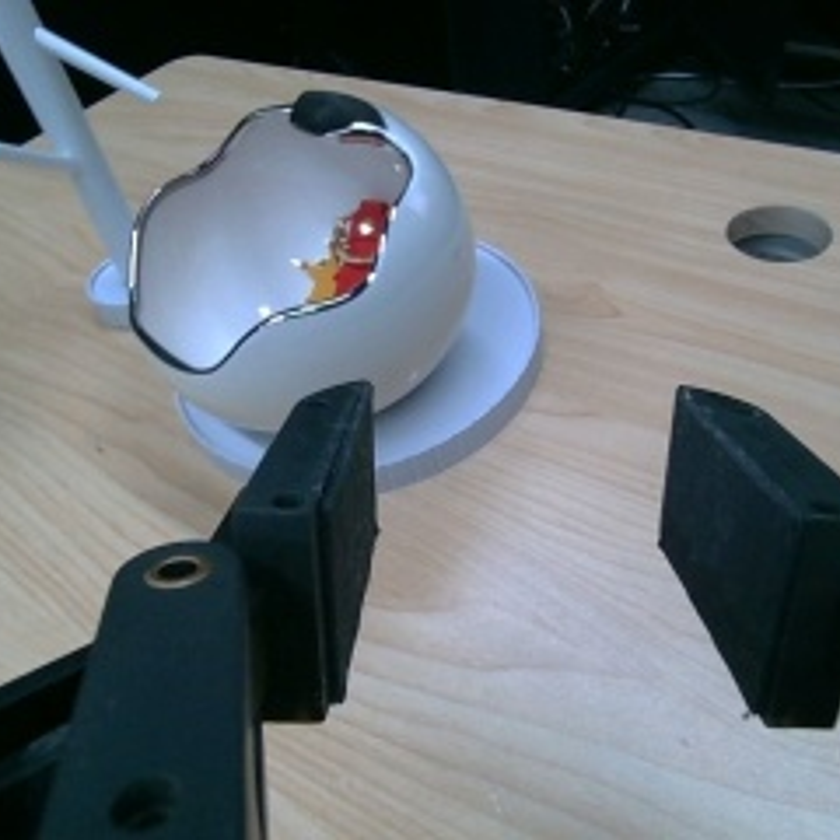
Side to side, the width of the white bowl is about 0.120 metres.
